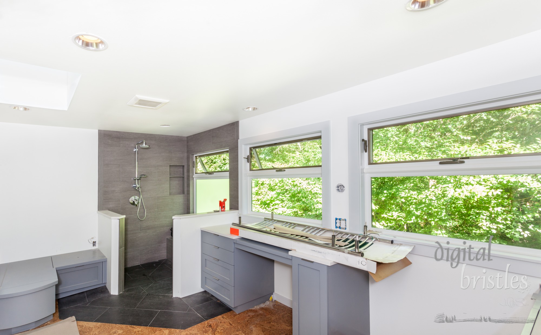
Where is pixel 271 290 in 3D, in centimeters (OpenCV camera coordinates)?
(1, 147, 326)

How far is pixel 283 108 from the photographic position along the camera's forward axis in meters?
3.15

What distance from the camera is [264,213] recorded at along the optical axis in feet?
11.6

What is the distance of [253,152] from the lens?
3715 millimetres

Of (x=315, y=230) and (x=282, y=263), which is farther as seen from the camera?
(x=282, y=263)

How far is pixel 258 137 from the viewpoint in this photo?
11.3 feet

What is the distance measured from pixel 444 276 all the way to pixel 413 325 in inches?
18.8

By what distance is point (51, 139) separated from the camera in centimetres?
393

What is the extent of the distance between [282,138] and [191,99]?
3.62ft

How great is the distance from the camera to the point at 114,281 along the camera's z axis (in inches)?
135

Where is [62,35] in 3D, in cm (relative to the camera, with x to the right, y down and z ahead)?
(-115, -73, 152)

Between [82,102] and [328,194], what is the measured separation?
265cm

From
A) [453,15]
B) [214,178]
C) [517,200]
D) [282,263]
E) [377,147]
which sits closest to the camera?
[453,15]

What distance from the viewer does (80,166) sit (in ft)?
13.6

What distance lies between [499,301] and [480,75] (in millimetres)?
1422

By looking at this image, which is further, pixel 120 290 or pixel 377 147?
pixel 120 290

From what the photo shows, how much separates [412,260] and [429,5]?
1.69m

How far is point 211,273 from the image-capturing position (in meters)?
3.27

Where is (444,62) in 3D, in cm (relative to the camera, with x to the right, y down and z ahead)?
(121, -73, 190)

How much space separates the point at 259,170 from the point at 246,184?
1.06ft

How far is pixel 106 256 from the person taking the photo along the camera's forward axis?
3.74 m

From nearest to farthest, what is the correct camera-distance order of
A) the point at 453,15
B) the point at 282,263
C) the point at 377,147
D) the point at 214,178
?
the point at 453,15, the point at 377,147, the point at 282,263, the point at 214,178

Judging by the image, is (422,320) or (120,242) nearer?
(422,320)
